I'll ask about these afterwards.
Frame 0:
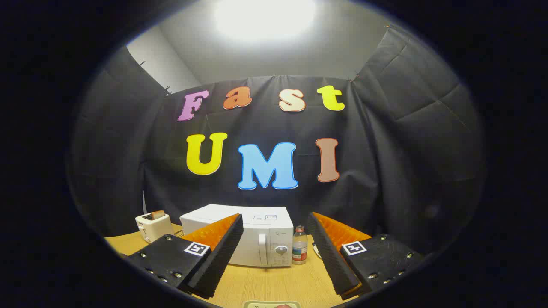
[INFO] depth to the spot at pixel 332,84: 92 centimeters
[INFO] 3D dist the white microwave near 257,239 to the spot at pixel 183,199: 69 centimeters
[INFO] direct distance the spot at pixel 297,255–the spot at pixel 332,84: 127 centimeters
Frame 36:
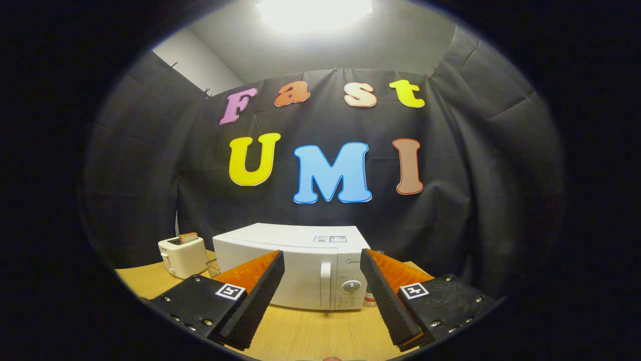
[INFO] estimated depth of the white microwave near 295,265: 31 centimeters
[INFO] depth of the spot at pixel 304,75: 84 centimeters
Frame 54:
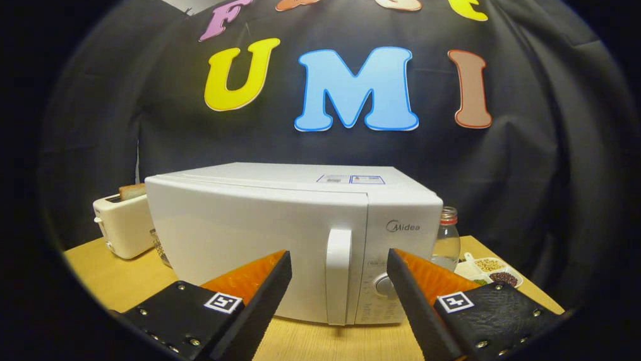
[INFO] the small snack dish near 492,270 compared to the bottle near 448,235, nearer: The bottle
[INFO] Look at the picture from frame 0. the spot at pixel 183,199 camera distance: 75 centimeters
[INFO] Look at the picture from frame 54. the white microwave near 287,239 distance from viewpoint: 19 centimeters
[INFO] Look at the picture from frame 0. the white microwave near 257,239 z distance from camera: 36 centimeters
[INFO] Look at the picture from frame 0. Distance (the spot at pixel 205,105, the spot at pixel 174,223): 105 centimeters
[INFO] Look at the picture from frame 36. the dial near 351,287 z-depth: 30 centimeters
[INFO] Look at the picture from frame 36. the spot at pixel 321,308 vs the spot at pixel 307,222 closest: The spot at pixel 321,308
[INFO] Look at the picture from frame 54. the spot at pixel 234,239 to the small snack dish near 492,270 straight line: 48 centimeters
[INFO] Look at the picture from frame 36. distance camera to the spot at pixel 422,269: 60 centimeters
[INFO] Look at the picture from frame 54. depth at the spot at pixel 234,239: 20 centimeters
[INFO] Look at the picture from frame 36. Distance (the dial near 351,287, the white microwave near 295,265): 14 centimeters
